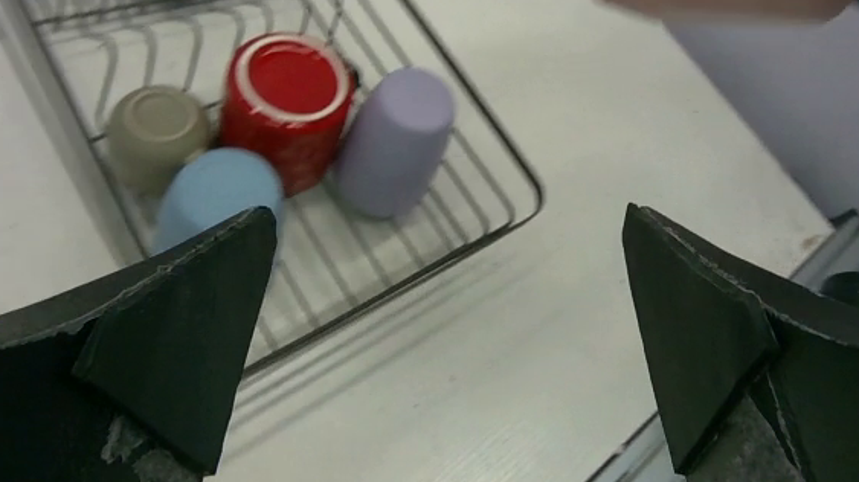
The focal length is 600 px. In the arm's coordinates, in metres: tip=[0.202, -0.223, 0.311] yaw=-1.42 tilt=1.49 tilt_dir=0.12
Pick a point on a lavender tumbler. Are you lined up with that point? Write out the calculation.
Lavender tumbler: pixel (394, 148)
Spot straight below the gripper: (283, 459)
Error right in the image ≈ 0.026 m
Error up in the image ≈ 0.168 m
Image right, in the arm's axes = (cos(yaw), sin(yaw)) = (cos(-1.42), sin(-1.42)) = (0.150, -0.989)
Image up, in the arm's axes = (-sin(yaw), cos(yaw)) = (0.989, 0.150)
Move = error right · image right + error up · image up = 0.026 · (0.150, -0.989) + 0.168 · (0.989, 0.150) = (0.170, -0.001) m
New position = tip + move = (0.202, -0.223) + (0.170, -0.001) = (0.372, -0.224) m
Distance to move = √(0.170² + (-0.001)²) = 0.170 m
Lined up (within 0.02 m)? 0.170 ≥ 0.02, so no
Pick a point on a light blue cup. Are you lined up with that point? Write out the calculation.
Light blue cup: pixel (231, 180)
Spot straight below the gripper: (283, 459)
Error right in the image ≈ -0.065 m
Error up in the image ≈ 0.108 m
Image right, in the arm's axes = (cos(yaw), sin(yaw)) = (cos(-1.42), sin(-1.42)) = (0.150, -0.989)
Image up, in the arm's axes = (-sin(yaw), cos(yaw)) = (0.989, 0.150)
Move = error right · image right + error up · image up = -0.065 · (0.150, -0.989) + 0.108 · (0.989, 0.150) = (0.097, 0.080) m
New position = tip + move = (0.202, -0.223) + (0.097, 0.080) = (0.299, -0.143) m
Distance to move = √(0.097² + 0.080²) = 0.126 m
Lined up (within 0.02 m)? 0.126 ≥ 0.02, so no
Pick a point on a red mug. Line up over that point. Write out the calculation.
Red mug: pixel (289, 84)
Spot straight below the gripper: (283, 459)
Error right in the image ≈ -0.048 m
Error up in the image ≈ 0.198 m
Image right, in the arm's axes = (cos(yaw), sin(yaw)) = (cos(-1.42), sin(-1.42)) = (0.150, -0.989)
Image up, in the arm's axes = (-sin(yaw), cos(yaw)) = (0.989, 0.150)
Move = error right · image right + error up · image up = -0.048 · (0.150, -0.989) + 0.198 · (0.989, 0.150) = (0.189, 0.077) m
New position = tip + move = (0.202, -0.223) + (0.189, 0.077) = (0.391, -0.146) m
Distance to move = √(0.189² + 0.077²) = 0.204 m
Lined up to begin with (within 0.02 m)? 0.204 ≥ 0.02, so no
